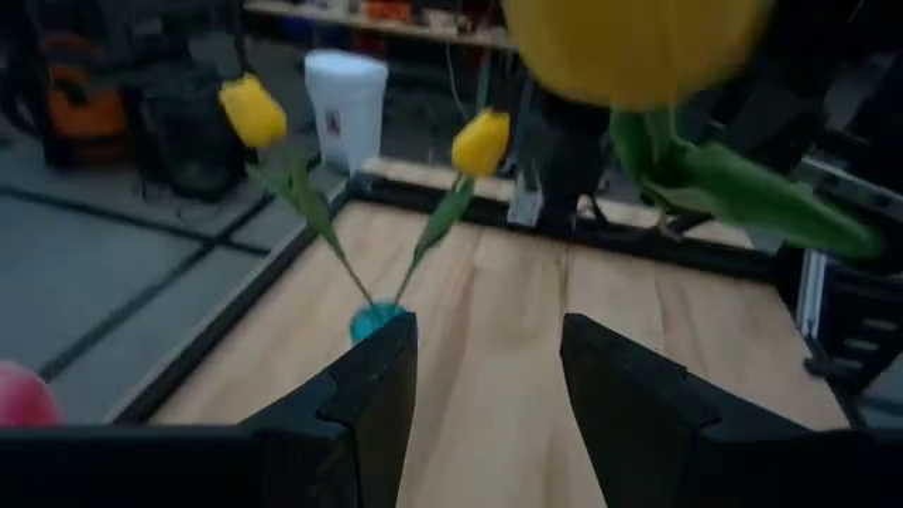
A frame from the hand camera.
Along where the gripper points, the separation between its tips and the yellow tulip at <481, 140> is 211mm.
In the wrist camera image, the vertical offset of the yellow tulip at <481, 140> from the gripper's pointing line is 26mm up.
